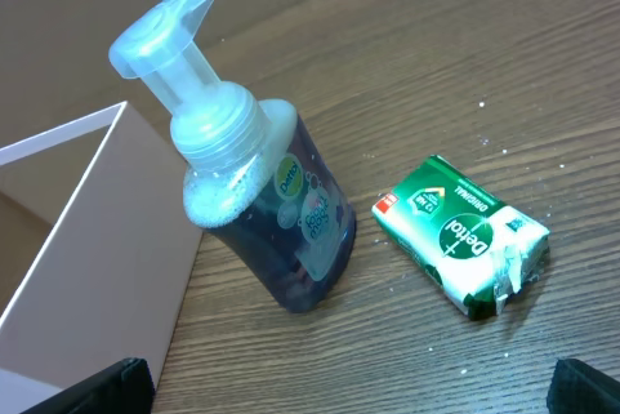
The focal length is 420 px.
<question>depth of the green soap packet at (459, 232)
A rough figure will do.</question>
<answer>Close to 21 centimeters.</answer>
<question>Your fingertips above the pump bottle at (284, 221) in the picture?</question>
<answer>No.</answer>
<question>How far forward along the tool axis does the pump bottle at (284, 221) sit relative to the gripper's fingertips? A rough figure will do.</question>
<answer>12 centimeters ahead.</answer>
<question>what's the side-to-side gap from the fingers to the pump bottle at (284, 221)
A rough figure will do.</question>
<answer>That's 3 centimeters to the left.</answer>
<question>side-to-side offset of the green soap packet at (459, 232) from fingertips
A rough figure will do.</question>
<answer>Roughly 6 centimeters to the right for the green soap packet at (459, 232).</answer>
